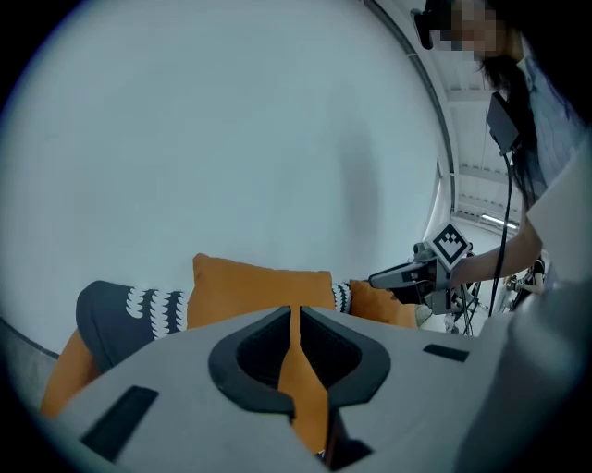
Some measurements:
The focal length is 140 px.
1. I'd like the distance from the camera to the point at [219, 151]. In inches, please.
about 11.0 in
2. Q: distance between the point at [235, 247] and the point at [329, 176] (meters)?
about 0.386 m
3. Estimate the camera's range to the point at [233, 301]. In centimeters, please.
about 25.9 cm
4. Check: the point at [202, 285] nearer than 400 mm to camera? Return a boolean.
true
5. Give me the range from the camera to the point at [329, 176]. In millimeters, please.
about 462 mm
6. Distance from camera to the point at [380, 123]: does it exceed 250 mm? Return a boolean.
true
